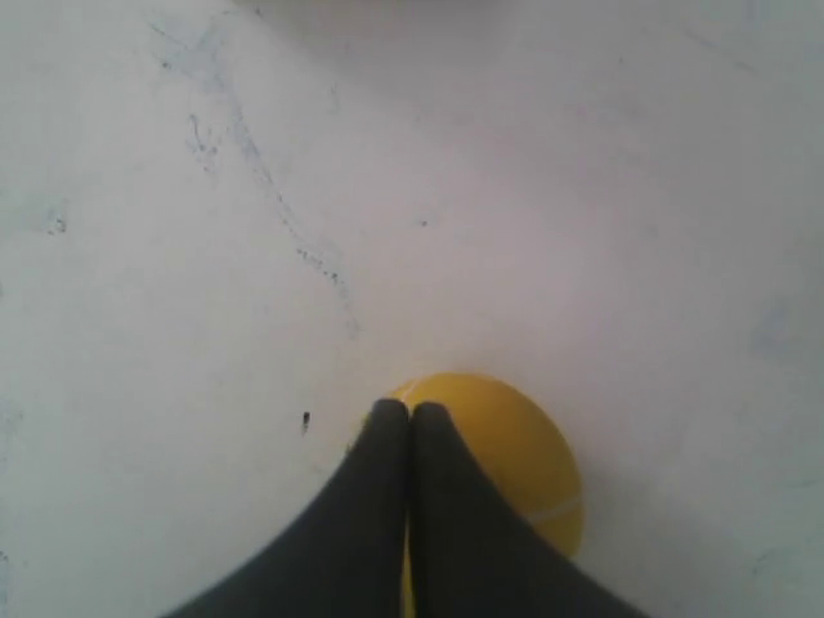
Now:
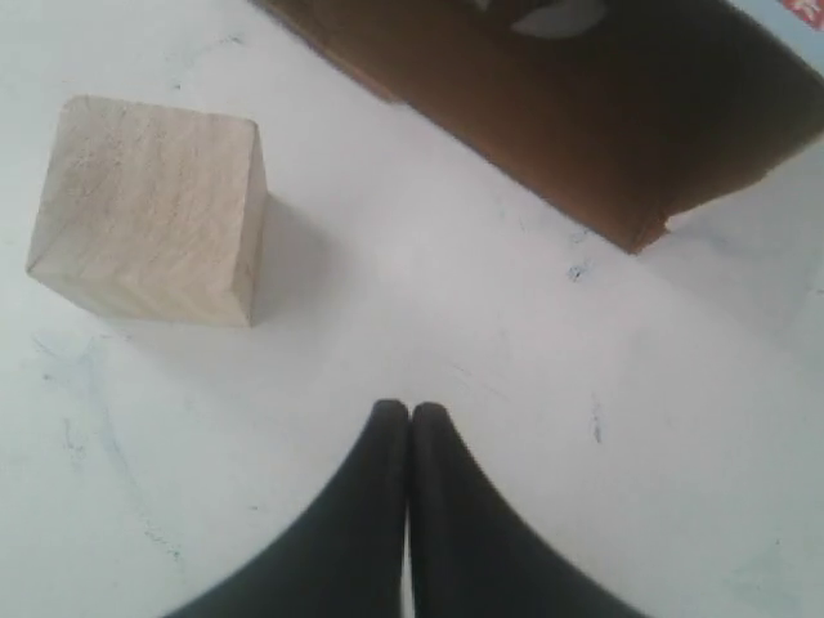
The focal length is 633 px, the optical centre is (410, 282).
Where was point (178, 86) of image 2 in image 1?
out of view
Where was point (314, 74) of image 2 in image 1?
out of view
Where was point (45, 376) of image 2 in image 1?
[163, 64]
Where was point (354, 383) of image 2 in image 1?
[550, 67]
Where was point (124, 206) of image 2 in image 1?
out of view
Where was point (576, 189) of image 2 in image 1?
out of view
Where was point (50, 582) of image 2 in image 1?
[195, 303]
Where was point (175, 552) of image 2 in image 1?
[334, 274]
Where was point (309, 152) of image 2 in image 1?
out of view
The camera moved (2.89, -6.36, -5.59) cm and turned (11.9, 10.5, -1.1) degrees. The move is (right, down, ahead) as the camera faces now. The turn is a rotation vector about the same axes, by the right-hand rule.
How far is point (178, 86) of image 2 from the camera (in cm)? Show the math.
In image 1: out of view, so can't triangulate
Depth by eye ≈ 28.0 cm
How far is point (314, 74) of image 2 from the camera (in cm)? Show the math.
In image 1: out of view, so can't triangulate
Depth by eye ≈ 29.2 cm
